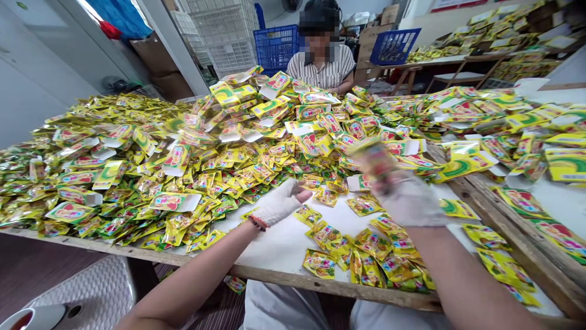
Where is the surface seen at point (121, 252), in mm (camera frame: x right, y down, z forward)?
(-393, 264, 315)

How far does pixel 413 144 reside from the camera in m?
0.472

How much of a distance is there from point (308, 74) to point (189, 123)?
94.1 cm

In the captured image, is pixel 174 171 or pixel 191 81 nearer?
pixel 174 171

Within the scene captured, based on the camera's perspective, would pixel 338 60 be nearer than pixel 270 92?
No

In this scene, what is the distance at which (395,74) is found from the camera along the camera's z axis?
3261mm

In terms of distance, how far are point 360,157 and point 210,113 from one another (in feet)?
1.655

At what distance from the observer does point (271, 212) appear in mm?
276

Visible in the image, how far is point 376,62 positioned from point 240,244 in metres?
3.376

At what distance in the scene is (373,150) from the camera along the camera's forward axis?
0.875ft

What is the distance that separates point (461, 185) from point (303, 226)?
415 mm

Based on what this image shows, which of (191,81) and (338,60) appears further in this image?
(191,81)

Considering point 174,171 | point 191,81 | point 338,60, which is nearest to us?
point 174,171

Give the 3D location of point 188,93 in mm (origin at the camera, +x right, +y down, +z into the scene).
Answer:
(-1684, -1511, 2330)

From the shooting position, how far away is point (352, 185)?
0.434 metres

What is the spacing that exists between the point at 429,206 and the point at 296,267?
0.905 ft

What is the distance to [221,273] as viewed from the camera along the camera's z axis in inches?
9.12

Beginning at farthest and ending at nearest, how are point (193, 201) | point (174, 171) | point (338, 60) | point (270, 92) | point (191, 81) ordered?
1. point (191, 81)
2. point (338, 60)
3. point (270, 92)
4. point (174, 171)
5. point (193, 201)

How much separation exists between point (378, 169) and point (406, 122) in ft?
1.703

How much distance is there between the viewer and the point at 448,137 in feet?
1.992

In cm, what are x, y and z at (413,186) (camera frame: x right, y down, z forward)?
(19.5, 4.7, 26.6)

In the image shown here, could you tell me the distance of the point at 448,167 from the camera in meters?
0.436

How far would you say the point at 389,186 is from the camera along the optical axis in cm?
29.0
